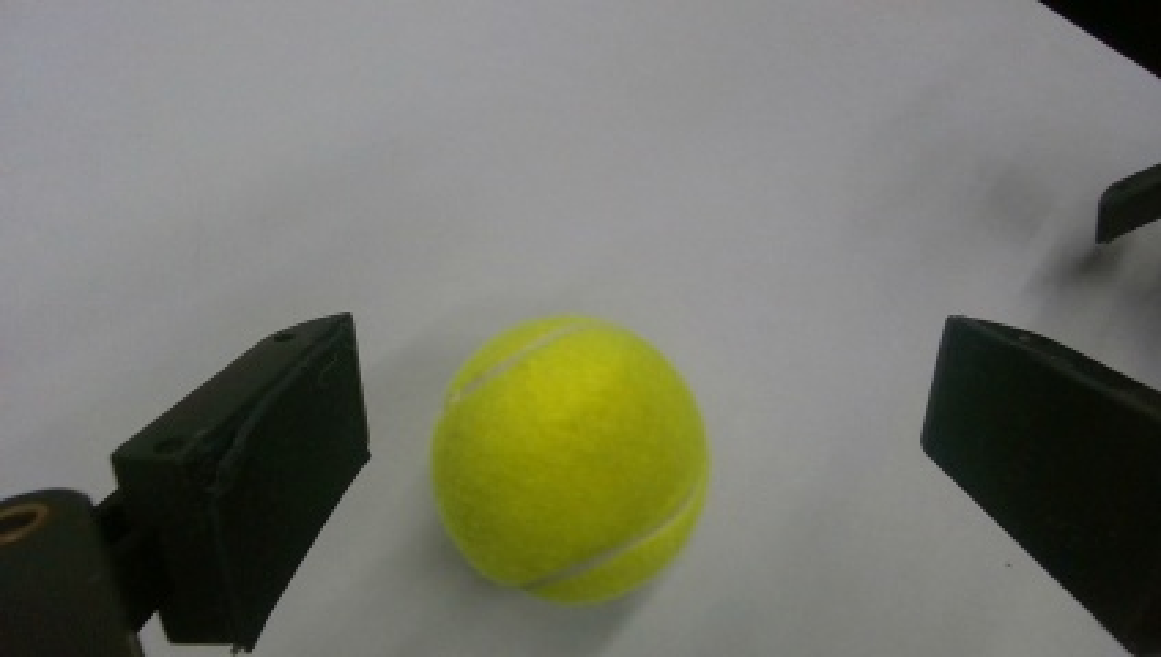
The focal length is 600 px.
From the image, the width of the yellow-green tennis ball is estimated at 0.060 meters.
The yellow-green tennis ball lies at roughly 0.115 meters from the camera.
